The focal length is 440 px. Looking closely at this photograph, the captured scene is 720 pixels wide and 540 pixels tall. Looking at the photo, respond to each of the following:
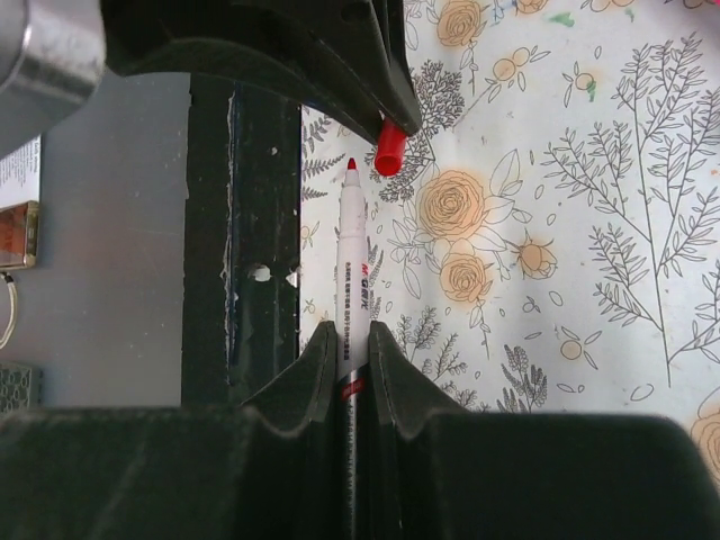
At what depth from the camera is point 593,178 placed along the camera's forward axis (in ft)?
0.693

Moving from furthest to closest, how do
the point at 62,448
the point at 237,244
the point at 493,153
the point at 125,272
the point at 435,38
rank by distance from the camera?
the point at 125,272 > the point at 237,244 > the point at 435,38 > the point at 493,153 > the point at 62,448

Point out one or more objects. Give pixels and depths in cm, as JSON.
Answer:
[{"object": "cap", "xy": [389, 149], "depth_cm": 17.5}]

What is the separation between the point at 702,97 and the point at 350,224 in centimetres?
17.1

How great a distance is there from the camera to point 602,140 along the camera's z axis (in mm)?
210

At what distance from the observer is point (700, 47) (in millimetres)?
192

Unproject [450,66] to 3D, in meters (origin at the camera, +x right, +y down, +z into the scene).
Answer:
(0.052, -0.120, 0.253)

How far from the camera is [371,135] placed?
0.184 metres

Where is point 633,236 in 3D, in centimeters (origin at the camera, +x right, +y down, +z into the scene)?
(12.6, -1.8, 20.1)

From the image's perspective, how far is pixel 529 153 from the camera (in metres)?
0.228

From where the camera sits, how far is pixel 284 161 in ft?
1.049

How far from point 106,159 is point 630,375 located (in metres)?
0.480

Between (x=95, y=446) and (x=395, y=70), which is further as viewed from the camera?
(x=395, y=70)

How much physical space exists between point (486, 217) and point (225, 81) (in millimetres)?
246

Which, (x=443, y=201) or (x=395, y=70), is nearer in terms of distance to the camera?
(x=395, y=70)

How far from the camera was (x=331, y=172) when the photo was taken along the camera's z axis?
29.3 cm

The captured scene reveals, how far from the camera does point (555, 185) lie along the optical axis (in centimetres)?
22.0

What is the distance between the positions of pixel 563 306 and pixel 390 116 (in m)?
0.124
